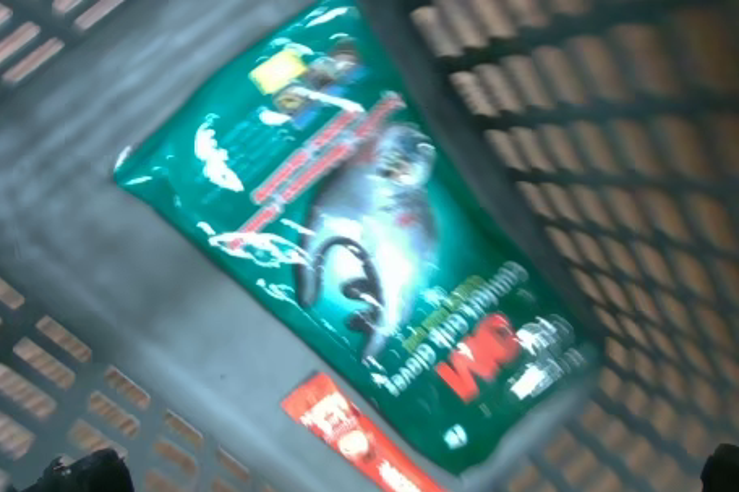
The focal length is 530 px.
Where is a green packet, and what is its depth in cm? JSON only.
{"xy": [295, 172], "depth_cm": 26.3}
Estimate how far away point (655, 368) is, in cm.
34.1
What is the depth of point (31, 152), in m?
0.233
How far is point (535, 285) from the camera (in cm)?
33.9
